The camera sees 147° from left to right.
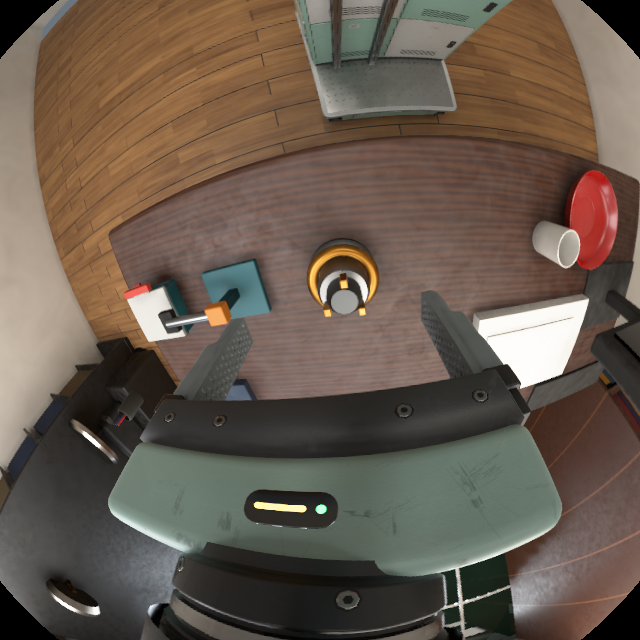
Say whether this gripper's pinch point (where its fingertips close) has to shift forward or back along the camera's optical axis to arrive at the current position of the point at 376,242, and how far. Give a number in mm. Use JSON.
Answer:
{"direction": "forward", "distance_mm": 304}

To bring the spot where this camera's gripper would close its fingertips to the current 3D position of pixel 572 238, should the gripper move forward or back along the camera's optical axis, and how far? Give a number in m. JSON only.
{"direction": "forward", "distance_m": 0.169}

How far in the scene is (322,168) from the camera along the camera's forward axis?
0.391m

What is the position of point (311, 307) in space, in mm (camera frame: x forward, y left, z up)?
(539, 18, 27)

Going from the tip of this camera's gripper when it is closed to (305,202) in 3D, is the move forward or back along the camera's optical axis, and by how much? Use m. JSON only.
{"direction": "forward", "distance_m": 0.273}

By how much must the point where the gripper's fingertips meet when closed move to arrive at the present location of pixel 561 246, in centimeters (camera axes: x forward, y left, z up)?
(21.4, -55.6, 17.1)

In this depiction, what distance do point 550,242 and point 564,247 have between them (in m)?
0.082

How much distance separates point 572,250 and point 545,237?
3.35 inches

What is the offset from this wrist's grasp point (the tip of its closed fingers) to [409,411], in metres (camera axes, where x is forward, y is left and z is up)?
(-0.098, -0.014, -0.023)

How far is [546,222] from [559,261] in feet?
0.338

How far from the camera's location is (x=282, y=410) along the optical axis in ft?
0.210

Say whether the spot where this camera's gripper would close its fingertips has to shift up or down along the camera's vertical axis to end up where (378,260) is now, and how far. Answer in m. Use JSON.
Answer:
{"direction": "up", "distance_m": 0.117}

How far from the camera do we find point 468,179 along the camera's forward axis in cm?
37.0

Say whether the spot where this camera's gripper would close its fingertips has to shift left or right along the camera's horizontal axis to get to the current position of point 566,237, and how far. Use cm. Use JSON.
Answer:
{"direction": "right", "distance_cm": 55.0}

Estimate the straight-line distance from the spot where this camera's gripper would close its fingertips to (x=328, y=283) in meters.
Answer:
0.241

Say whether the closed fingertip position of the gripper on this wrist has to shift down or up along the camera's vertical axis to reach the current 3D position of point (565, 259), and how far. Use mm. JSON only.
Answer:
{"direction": "up", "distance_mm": 135}

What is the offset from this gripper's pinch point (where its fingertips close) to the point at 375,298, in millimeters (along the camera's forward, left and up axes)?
(366, -111, 45)

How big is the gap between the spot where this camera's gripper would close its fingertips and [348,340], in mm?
432

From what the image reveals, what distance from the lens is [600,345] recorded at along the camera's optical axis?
0.978 feet

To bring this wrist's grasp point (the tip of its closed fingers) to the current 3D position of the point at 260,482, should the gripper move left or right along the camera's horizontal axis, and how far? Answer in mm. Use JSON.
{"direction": "left", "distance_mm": 20}
